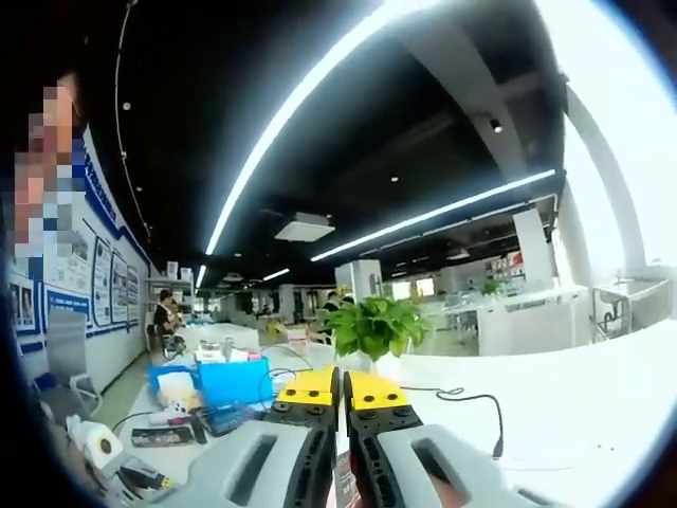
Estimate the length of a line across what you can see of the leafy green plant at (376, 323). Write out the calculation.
Real size ≈ 20.9 cm
Endpoints: (370, 296), (384, 355)
Apparent size = √((384 - 370)² + (355 - 296)²) = 61 px
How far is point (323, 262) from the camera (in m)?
5.831
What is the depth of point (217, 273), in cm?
547.9
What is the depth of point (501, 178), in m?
2.900
